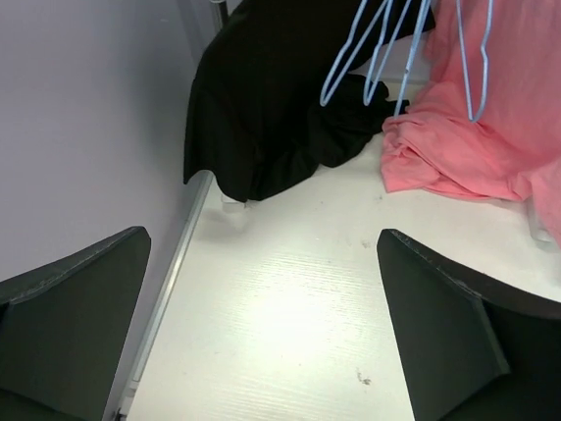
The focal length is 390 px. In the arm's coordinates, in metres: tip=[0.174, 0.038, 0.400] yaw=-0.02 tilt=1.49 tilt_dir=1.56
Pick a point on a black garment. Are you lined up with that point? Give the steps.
Black garment: pixel (263, 70)
Spot straight below the gripper: (298, 387)
Error right in the image ≈ -0.025 m
Error up in the image ≈ 0.317 m
Image right, in the arm's axes = (cos(yaw), sin(yaw)) = (cos(-0.02), sin(-0.02)) = (1.000, -0.020)
Image up, in the arm's axes = (-sin(yaw), cos(yaw)) = (0.020, 1.000)
Move = error right × image right + error up × image up = -0.025 × (1.000, -0.020) + 0.317 × (0.020, 1.000) = (-0.019, 0.318) m
New position = tip + move = (0.174, 0.038) + (-0.019, 0.318) = (0.155, 0.356) m
Length of the move = √((-0.019)² + 0.318²) = 0.319 m
Lined up (within 0.02 m)? 0.319 ≥ 0.02, so no
